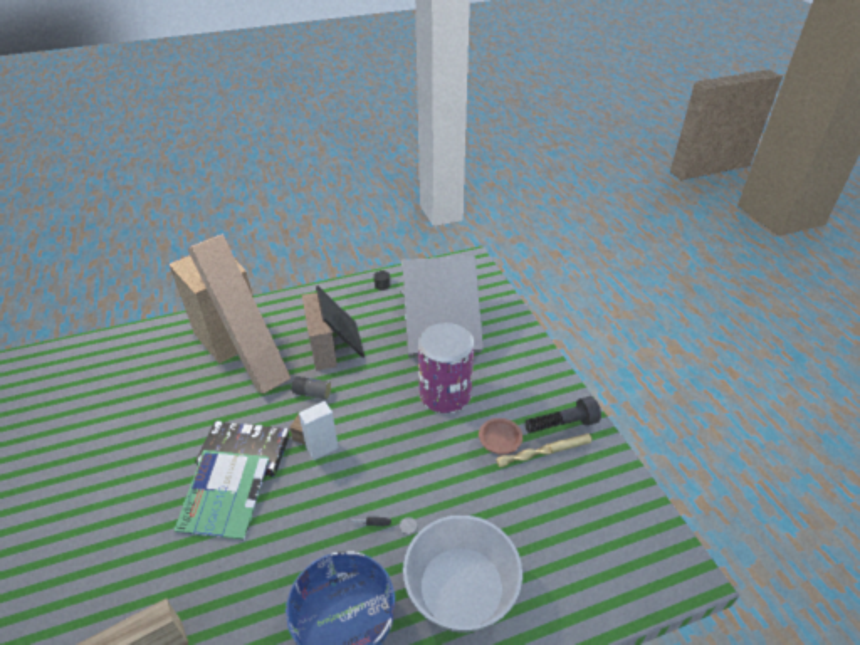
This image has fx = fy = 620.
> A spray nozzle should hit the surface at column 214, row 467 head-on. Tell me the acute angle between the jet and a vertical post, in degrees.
11 degrees
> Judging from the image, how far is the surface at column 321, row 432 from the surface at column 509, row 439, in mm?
248 mm
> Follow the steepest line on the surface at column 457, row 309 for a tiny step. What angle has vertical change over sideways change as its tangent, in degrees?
36 degrees
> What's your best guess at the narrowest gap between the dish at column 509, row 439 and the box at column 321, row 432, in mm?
186 mm
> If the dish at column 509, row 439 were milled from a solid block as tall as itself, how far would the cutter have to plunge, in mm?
8 mm
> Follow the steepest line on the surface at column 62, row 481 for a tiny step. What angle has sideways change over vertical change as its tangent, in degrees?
90 degrees
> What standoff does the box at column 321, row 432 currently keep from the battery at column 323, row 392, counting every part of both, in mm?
62 mm
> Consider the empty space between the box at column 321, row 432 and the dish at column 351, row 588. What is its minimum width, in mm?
156 mm
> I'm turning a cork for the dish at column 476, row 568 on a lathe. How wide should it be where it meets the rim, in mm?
118 mm
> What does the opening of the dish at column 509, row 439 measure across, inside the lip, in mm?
49 mm
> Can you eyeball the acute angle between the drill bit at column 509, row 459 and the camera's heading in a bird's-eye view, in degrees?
74 degrees
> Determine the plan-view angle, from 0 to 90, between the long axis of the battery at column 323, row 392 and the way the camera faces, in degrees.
77 degrees
